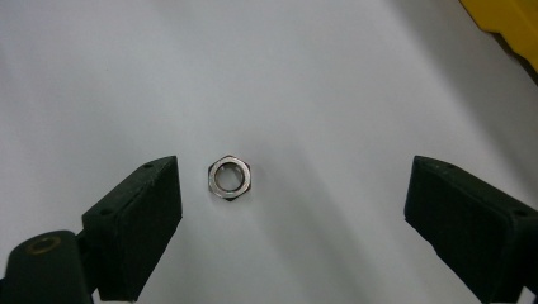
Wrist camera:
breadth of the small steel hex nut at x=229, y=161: 21 millimeters
